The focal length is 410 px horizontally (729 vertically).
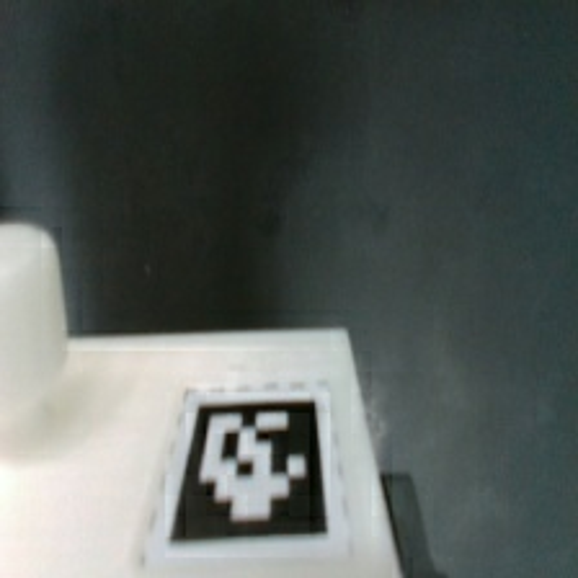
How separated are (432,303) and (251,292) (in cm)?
6.1

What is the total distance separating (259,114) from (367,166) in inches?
1.38

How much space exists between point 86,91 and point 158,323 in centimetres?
4.5

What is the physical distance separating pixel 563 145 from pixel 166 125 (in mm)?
124

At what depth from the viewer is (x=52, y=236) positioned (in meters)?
0.129

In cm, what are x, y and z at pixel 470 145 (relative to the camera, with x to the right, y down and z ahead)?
(5.6, -2.4, 12.8)

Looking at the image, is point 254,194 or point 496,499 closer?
point 254,194

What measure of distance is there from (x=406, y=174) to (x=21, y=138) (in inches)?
4.64

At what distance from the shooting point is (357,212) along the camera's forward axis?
131mm

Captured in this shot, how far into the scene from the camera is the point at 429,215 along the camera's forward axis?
13.2 cm

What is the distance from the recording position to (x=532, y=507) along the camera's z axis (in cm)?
15.5

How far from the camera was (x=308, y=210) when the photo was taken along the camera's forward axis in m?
0.130

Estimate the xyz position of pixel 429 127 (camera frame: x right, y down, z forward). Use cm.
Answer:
(4.2, -2.7, 12.7)

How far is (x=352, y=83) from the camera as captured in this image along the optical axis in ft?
0.404

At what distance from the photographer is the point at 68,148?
0.124m

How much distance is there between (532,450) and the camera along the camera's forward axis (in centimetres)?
15.0

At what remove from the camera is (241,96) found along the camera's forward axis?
12.3 cm

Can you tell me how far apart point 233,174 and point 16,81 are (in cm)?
6.5

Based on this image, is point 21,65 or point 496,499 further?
point 496,499

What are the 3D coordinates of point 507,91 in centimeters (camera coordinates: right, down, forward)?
(6.5, -3.3, 12.5)

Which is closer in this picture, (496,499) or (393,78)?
(393,78)
